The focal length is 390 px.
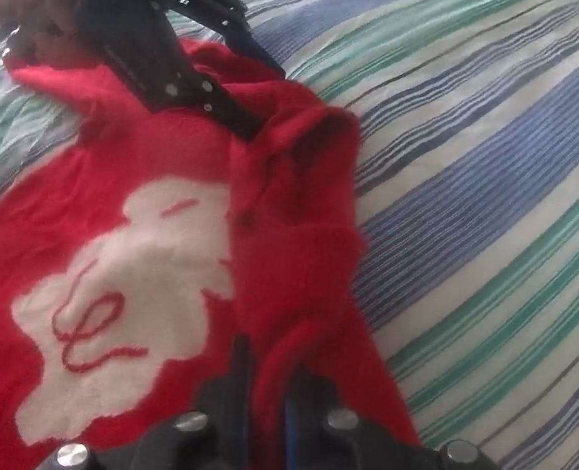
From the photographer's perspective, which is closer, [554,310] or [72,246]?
[554,310]

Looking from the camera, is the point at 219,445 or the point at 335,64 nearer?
the point at 219,445

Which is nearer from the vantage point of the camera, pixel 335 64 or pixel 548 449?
pixel 548 449

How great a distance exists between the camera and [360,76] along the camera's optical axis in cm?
24.0

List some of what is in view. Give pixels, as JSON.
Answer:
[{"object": "sweater", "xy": [299, 254]}]

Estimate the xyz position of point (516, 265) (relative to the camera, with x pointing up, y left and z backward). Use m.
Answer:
(-0.014, -0.112, -0.166)

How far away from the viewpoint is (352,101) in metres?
0.230

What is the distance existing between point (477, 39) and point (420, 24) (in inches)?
1.79

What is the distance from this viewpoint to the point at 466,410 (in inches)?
5.68

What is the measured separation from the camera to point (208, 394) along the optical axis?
0.095 meters

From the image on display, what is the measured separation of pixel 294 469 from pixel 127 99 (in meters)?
0.286

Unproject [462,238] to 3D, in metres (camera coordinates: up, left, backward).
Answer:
(-0.001, -0.087, -0.179)

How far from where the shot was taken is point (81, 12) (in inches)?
4.78

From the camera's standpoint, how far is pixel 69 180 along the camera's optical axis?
0.836ft

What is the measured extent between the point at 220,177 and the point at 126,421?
0.468ft

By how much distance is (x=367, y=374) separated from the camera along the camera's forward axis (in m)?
0.141

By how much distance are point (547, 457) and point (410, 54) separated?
25.6 centimetres

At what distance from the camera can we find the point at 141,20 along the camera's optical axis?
0.137 m
